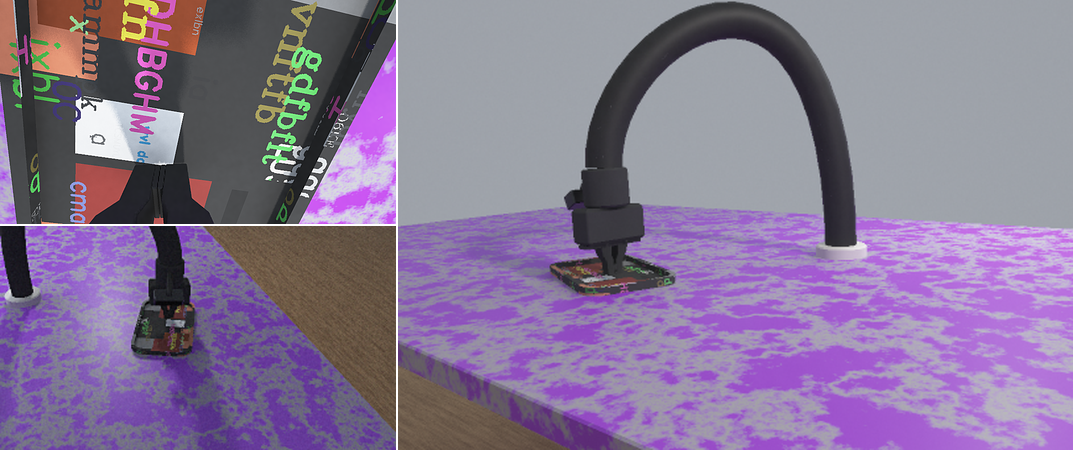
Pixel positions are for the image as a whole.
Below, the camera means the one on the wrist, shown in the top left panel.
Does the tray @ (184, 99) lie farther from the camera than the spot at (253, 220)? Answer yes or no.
No
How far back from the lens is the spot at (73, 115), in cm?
11.6 centimetres
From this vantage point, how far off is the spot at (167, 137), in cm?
12.3 centimetres
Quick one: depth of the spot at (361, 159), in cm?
13.9 centimetres
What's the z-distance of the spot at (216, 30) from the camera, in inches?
4.0 inches
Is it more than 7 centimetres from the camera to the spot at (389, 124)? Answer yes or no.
Yes
